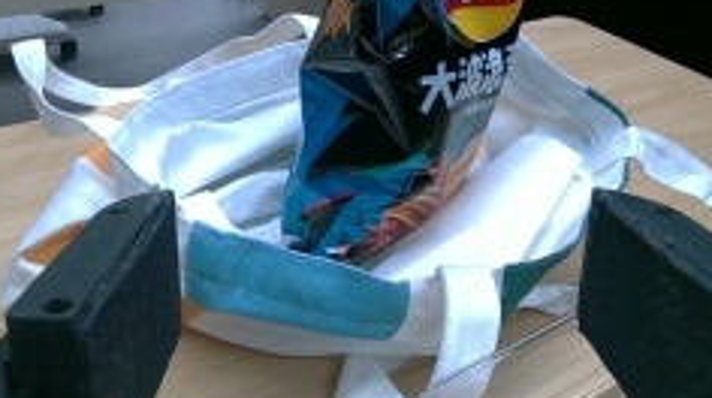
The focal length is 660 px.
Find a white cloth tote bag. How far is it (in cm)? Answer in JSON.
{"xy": [194, 131], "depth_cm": 40.5}
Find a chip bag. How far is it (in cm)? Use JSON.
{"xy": [405, 67], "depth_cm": 27.8}
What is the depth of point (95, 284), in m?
0.074
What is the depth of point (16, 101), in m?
1.705
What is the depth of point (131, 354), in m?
0.082
